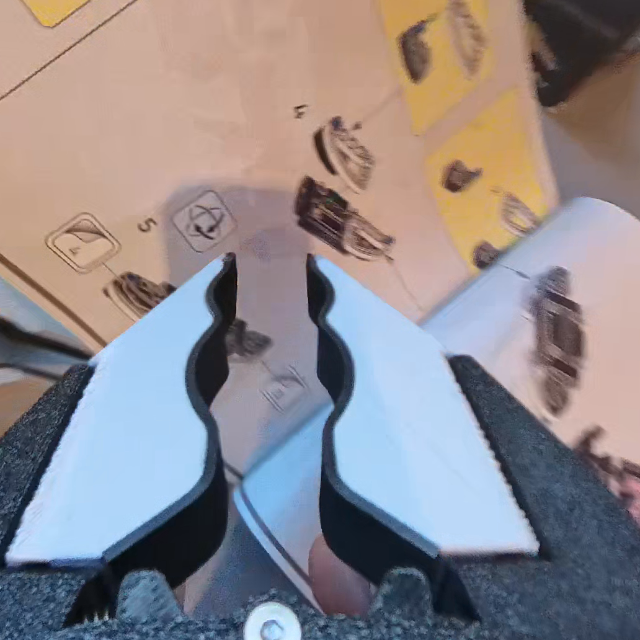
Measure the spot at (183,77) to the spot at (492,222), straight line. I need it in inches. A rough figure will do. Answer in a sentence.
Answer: The Euclidean distance from the spot at (183,77) to the spot at (492,222) measures 6 inches.
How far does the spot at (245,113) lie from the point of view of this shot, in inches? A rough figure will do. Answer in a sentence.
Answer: The range from the camera to the spot at (245,113) is 6 inches.
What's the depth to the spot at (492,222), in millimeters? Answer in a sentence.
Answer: The camera sees the spot at (492,222) at a depth of 220 millimeters.
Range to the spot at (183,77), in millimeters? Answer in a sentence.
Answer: The camera sees the spot at (183,77) at a depth of 129 millimeters.
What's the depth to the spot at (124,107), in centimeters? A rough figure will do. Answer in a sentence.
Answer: The estimated depth of the spot at (124,107) from the camera is 13 centimeters.
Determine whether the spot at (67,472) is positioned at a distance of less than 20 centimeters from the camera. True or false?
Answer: true
